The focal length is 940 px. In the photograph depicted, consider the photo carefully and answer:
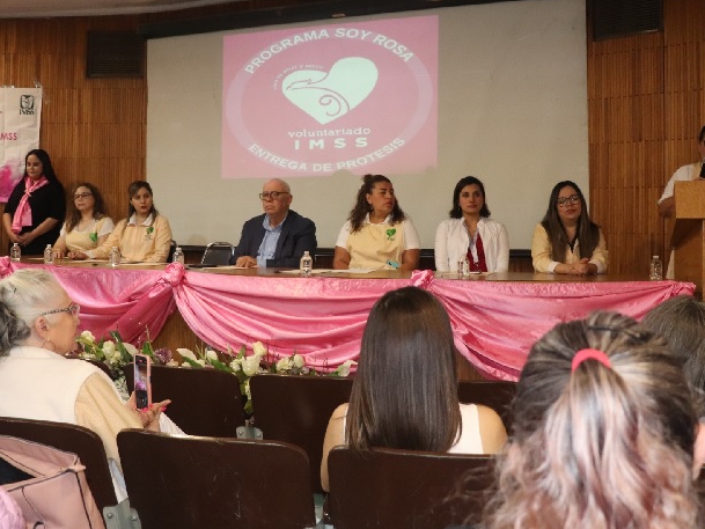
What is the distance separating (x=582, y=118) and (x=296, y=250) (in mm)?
2204

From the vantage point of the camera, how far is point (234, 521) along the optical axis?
1.92 m

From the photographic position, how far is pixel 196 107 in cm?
785

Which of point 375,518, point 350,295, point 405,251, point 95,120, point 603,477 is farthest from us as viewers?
point 95,120

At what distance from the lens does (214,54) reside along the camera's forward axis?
7.74 metres

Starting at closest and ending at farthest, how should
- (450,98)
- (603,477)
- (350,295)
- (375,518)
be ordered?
(603,477), (375,518), (350,295), (450,98)

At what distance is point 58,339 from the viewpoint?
2.40 m

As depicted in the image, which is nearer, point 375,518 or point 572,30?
point 375,518

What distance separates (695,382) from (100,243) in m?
5.95

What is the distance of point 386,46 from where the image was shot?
23.0ft

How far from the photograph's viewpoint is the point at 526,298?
423 centimetres

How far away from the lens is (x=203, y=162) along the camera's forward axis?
25.6ft

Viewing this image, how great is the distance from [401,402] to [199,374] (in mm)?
1108

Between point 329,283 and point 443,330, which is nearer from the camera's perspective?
point 443,330

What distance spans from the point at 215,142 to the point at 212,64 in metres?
0.65

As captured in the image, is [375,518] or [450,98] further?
[450,98]

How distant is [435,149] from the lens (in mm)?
6884

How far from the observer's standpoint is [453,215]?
19.2 ft

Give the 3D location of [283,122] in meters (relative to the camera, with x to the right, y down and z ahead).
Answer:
(-0.55, -1.12, 7.39)

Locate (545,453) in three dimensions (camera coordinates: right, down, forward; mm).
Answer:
(193, 189, 938)

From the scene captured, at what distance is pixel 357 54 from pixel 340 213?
1.21m

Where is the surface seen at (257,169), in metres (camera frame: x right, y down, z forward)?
(-0.76, -0.76, 7.53)

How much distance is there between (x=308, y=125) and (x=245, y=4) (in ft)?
4.14
